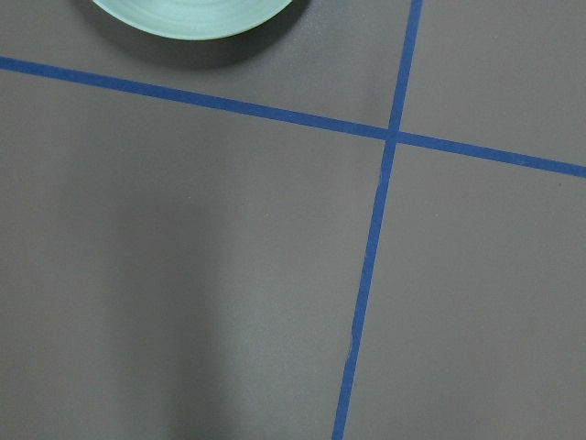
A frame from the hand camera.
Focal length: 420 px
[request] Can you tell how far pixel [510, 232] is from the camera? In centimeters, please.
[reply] about 38.8 cm
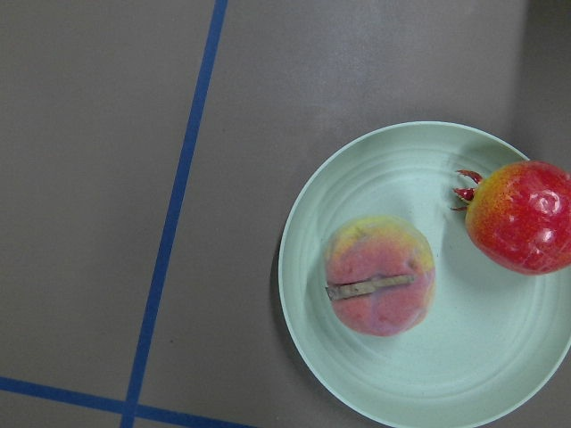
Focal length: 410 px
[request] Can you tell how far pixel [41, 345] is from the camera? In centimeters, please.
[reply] about 32.4 cm
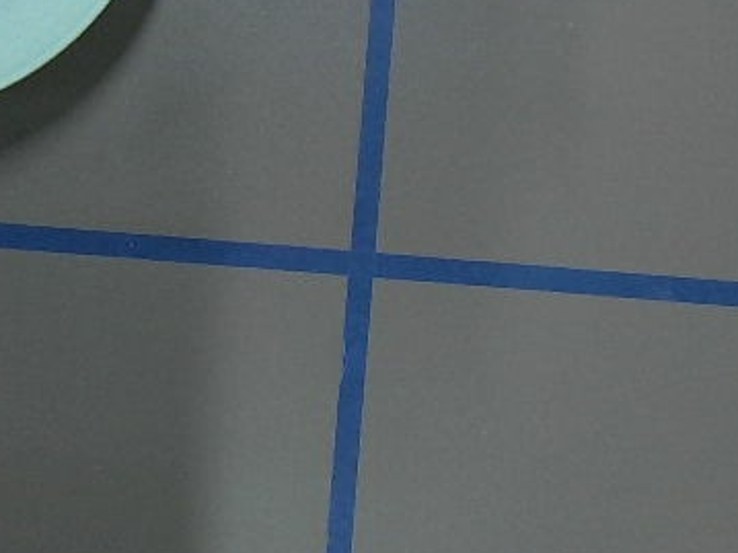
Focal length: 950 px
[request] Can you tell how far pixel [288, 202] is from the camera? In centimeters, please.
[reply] about 37.9 cm
